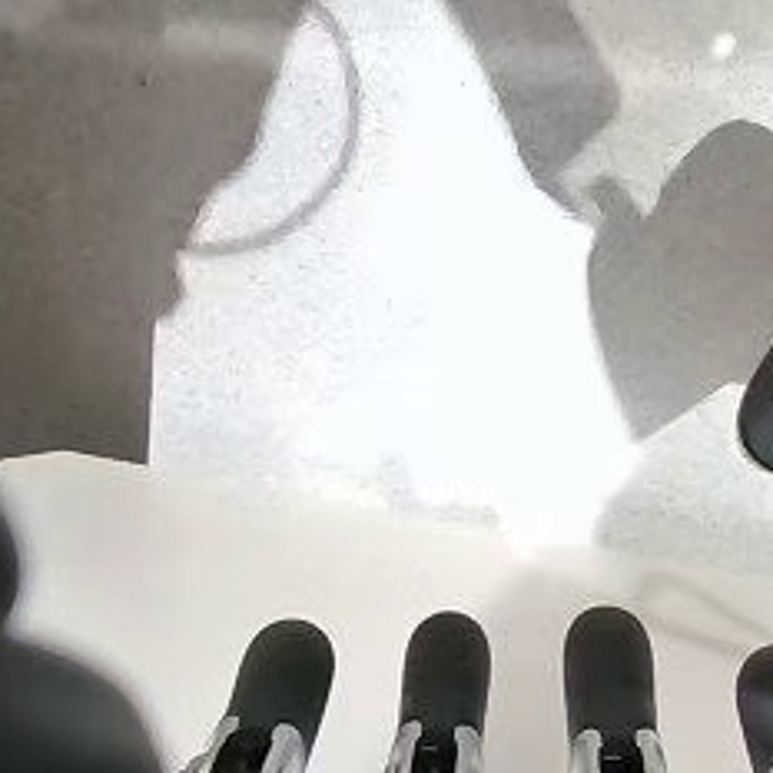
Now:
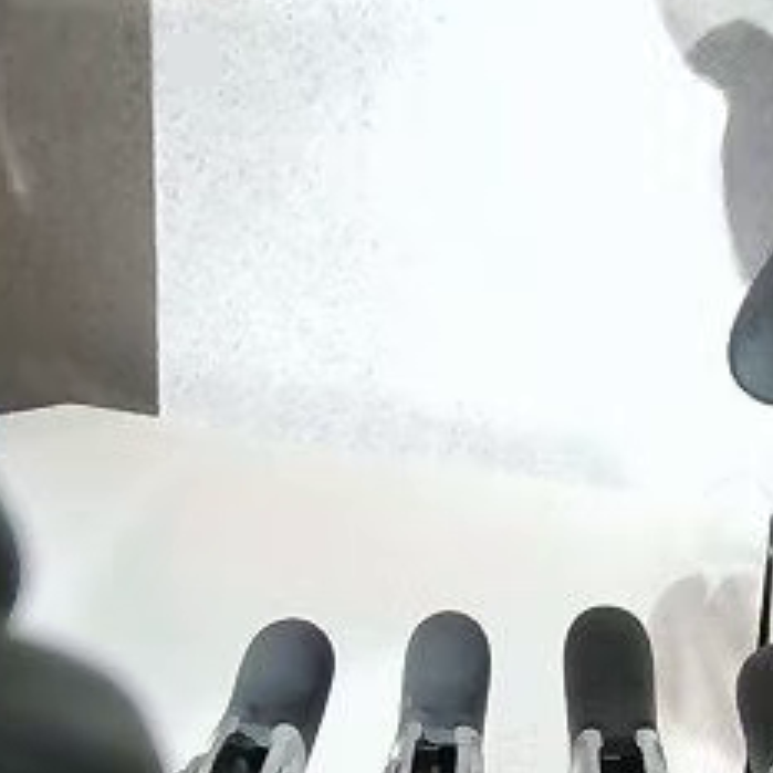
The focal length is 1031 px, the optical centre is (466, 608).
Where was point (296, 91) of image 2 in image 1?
[312, 145]
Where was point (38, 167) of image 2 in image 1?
[36, 208]
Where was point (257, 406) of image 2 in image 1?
[255, 459]
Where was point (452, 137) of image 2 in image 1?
[470, 199]
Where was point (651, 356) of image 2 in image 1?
[662, 422]
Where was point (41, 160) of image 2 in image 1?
[40, 201]
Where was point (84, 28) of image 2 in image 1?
[94, 71]
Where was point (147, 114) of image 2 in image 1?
[156, 160]
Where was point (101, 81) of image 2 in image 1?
[109, 125]
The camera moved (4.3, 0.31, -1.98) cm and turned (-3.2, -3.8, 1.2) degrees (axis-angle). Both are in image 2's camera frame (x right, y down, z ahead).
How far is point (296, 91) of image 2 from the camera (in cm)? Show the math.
Match in image 1: (312, 145)
Lens distortion: too large to triangulate
Depth by eye: about 59.7 cm
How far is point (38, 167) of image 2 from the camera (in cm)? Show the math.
Match in image 1: (36, 208)
Lens distortion: too large to triangulate
Depth by eye: about 63.5 cm
